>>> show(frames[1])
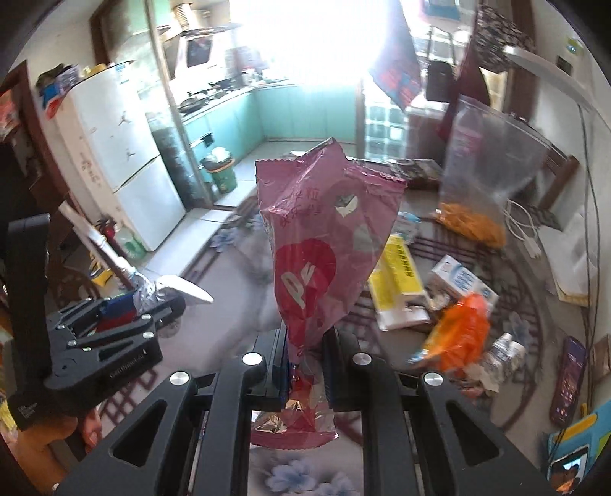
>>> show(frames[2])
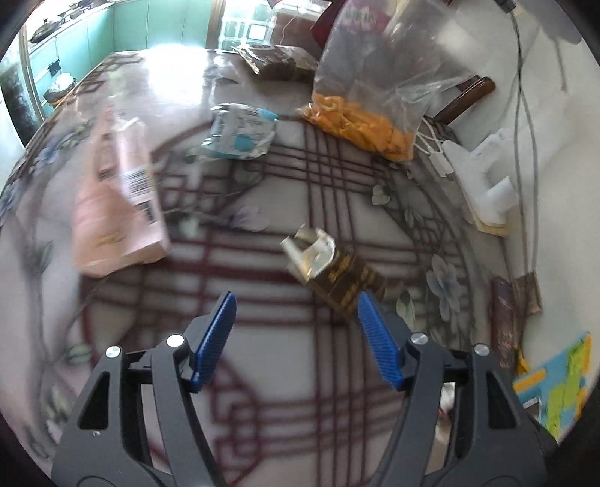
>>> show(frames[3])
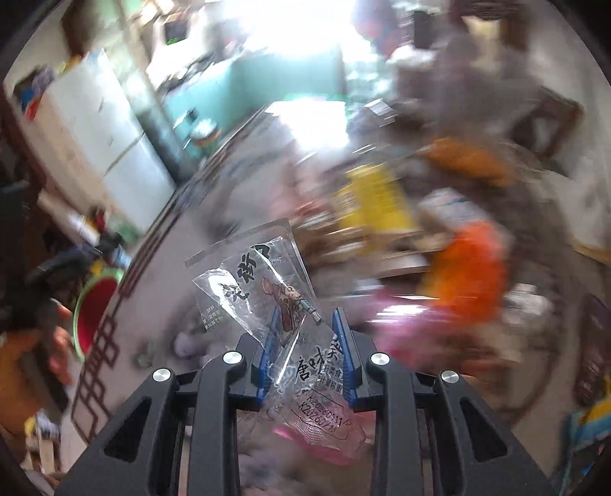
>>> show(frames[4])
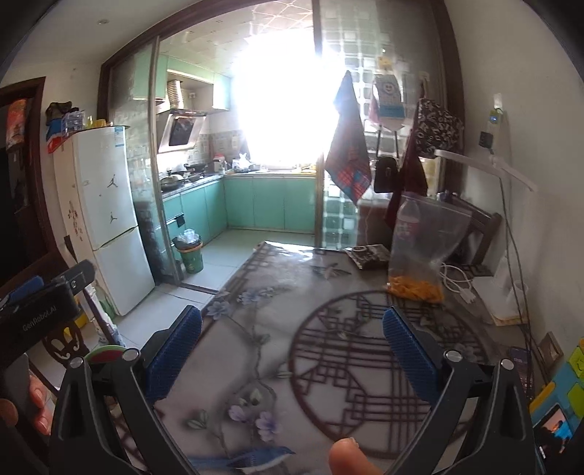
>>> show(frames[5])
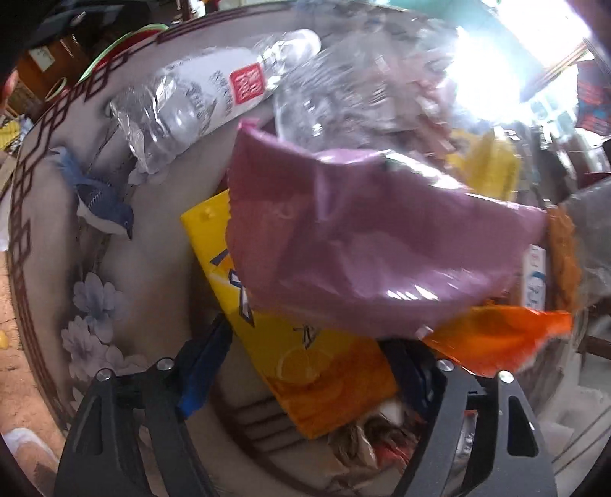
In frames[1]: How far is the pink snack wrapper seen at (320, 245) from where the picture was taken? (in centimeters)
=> 7 cm
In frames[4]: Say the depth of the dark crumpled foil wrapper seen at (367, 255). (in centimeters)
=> 67 cm
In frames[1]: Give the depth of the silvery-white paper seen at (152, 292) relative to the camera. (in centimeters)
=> 18 cm
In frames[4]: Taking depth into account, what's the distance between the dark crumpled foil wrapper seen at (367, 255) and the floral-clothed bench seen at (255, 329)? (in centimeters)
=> 41 cm
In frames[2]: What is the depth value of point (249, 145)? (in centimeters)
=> 21 cm
